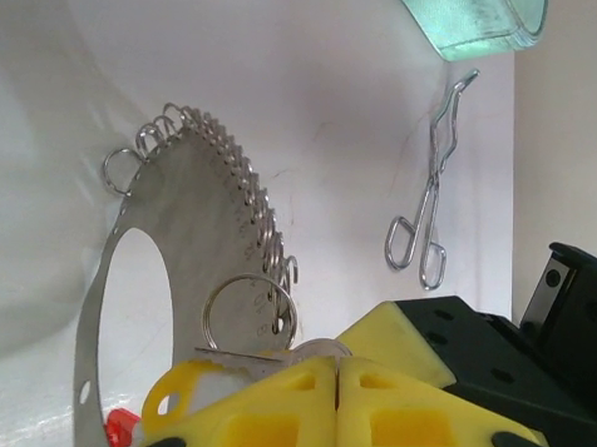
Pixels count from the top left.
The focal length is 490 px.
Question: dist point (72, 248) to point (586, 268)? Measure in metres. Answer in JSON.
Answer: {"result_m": 0.207}

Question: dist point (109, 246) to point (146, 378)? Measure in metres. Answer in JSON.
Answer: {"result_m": 0.072}

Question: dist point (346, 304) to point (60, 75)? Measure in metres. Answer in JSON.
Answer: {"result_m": 0.252}

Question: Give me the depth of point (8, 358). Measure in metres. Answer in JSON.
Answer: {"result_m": 0.213}

